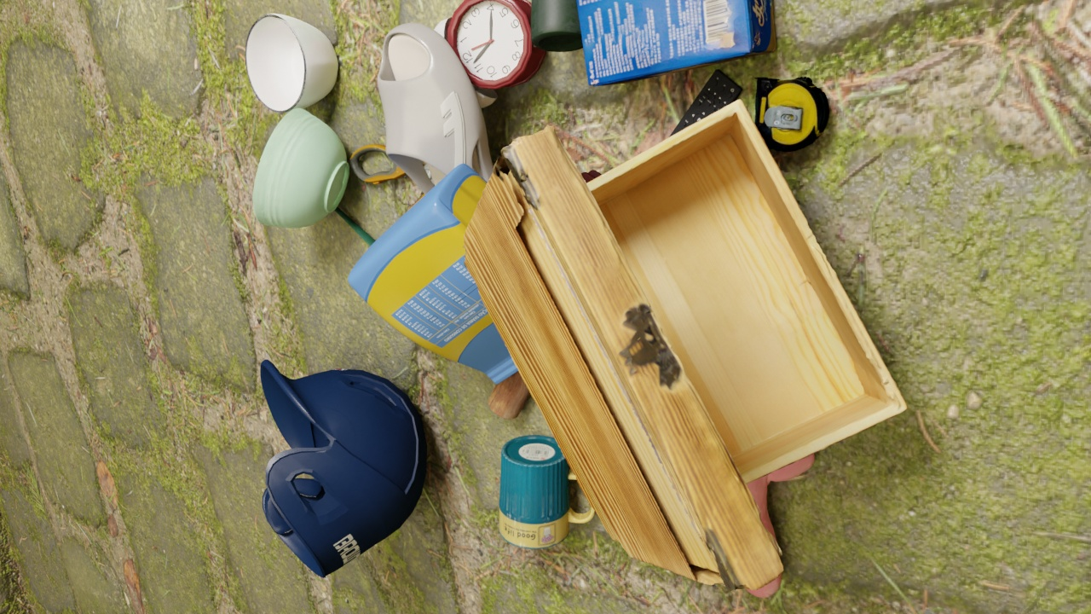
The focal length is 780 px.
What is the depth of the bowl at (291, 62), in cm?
96.8
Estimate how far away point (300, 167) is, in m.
0.927
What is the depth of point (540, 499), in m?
0.867
